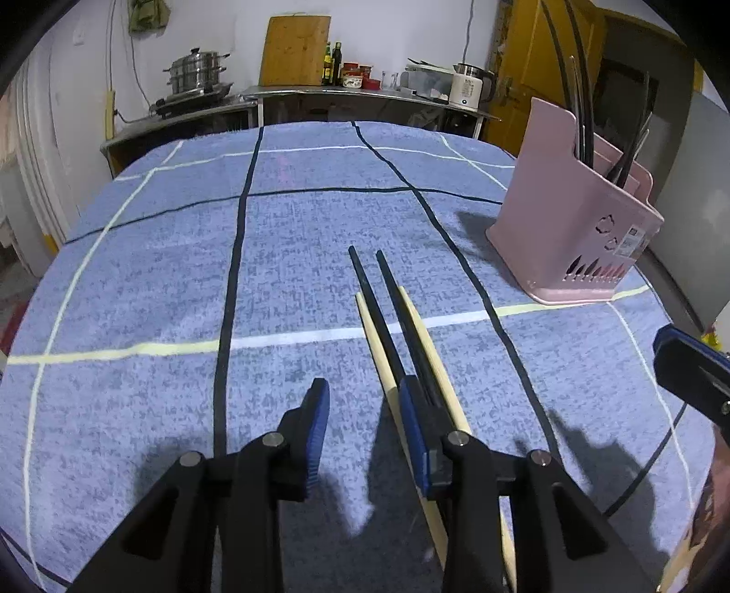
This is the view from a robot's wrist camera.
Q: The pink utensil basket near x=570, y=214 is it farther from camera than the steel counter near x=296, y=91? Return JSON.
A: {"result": false}
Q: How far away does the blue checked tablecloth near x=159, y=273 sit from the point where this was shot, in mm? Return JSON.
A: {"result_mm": 161}
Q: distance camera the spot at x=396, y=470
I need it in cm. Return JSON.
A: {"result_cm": 10.7}
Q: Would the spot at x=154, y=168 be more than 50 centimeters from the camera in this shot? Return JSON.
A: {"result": false}
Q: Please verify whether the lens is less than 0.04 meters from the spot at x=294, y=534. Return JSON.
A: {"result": false}
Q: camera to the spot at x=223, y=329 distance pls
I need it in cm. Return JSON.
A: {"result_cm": 14.2}
